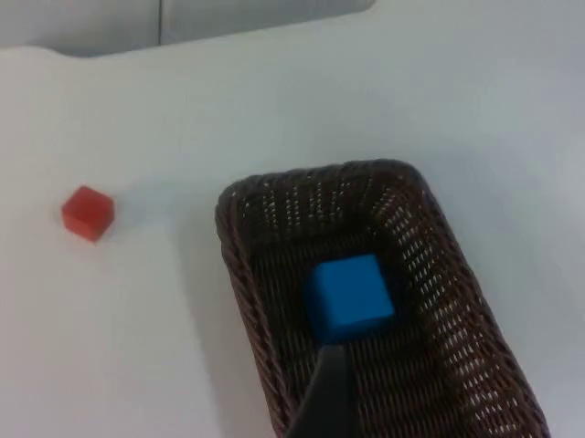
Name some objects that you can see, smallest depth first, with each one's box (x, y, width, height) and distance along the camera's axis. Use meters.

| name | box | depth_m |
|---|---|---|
| blue cube | [303, 255, 91, 89] | 0.413 |
| red cube | [61, 186, 53, 56] | 0.440 |
| brown woven basket | [217, 161, 332, 277] | 0.462 |

